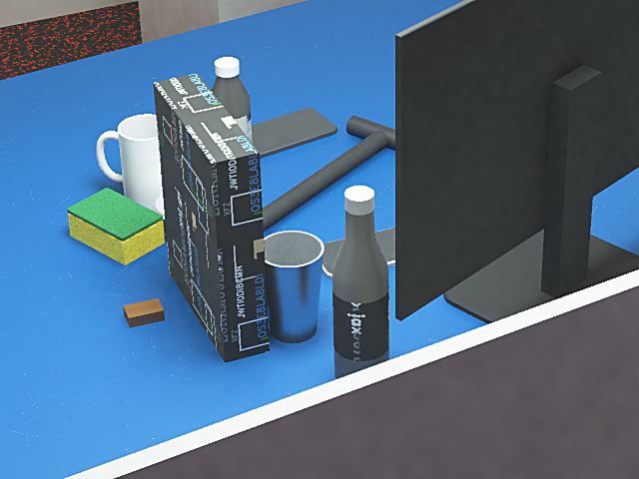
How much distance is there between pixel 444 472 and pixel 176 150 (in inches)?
20.36

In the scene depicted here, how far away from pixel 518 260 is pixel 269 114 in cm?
49.6

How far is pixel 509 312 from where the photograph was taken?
1973mm

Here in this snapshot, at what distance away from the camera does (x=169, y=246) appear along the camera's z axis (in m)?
2.044

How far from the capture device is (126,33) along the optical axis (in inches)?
183.05

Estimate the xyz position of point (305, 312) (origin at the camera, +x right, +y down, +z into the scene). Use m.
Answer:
(-0.016, 0.081, 1.927)

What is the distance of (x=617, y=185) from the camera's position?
2219mm

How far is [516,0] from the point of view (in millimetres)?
1758

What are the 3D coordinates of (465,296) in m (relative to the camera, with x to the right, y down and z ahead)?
(0.168, 0.066, 2.001)

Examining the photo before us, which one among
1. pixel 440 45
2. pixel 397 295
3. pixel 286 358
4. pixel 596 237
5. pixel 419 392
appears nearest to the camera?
pixel 419 392

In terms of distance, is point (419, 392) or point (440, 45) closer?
point (419, 392)

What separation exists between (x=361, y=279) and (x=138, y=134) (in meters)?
0.512

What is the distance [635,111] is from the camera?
2.017 meters

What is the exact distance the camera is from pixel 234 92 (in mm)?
2172

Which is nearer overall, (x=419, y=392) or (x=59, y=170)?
(x=419, y=392)

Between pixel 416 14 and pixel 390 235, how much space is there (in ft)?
2.080

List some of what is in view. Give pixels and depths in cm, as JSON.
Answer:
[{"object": "mug", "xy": [136, 159], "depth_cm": 214.7}, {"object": "cup", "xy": [293, 283], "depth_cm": 189.6}]

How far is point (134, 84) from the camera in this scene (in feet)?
8.145
